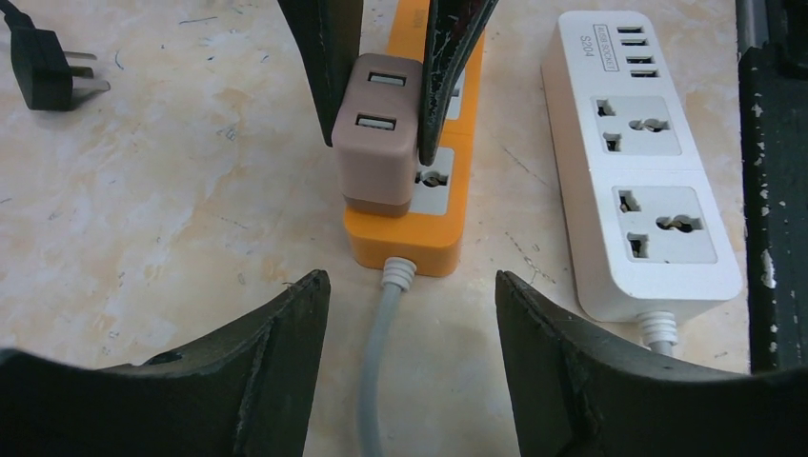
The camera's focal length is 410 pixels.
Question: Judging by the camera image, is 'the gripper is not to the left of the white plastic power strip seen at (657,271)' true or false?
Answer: false

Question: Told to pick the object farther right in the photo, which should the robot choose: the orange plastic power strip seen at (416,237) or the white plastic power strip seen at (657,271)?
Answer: the white plastic power strip

